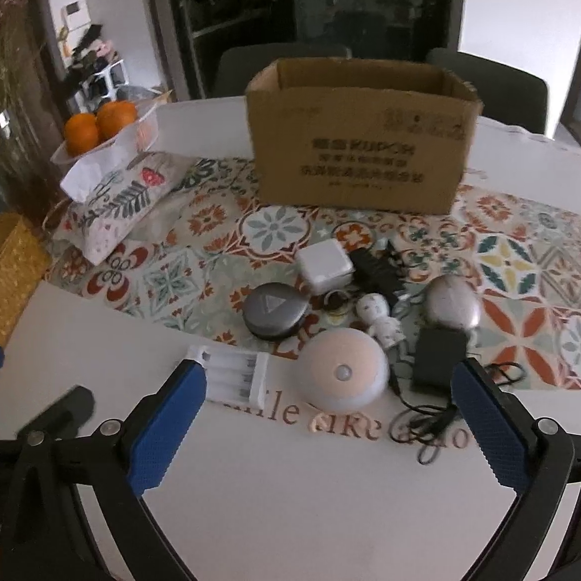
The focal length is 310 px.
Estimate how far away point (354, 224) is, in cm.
35.4
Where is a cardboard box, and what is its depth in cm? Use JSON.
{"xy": [341, 132], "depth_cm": 28.5}
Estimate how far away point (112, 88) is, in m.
1.244
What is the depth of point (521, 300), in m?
0.283
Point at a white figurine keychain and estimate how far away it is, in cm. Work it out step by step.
Location: (372, 306)
Opposite edges: (363, 296), (395, 345)
Span in the image = sqrt((395 - 363)^2 + (345 - 296)^2) = 59 px
True span ≈ 5.0 cm
Distance from the camera = focal length * true span / span in the image = 310 * 5.0 / 59 = 26.3 cm
